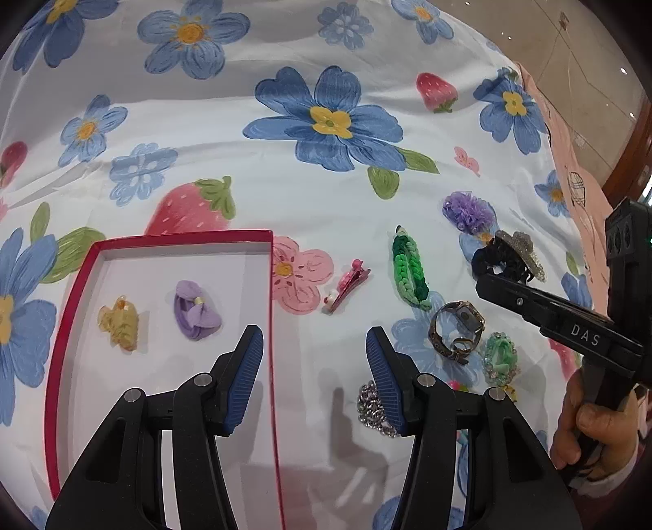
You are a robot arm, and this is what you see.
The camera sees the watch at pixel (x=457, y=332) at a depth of 22 centimeters.
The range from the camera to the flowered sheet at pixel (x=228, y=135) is 32 centimeters.
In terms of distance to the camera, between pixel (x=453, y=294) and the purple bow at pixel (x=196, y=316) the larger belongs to pixel (x=453, y=294).
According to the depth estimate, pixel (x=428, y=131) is 44 centimeters from the camera.
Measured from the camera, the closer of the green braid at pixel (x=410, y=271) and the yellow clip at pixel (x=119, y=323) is the yellow clip.
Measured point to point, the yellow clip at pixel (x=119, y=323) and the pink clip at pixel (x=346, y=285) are 20 centimeters apart.
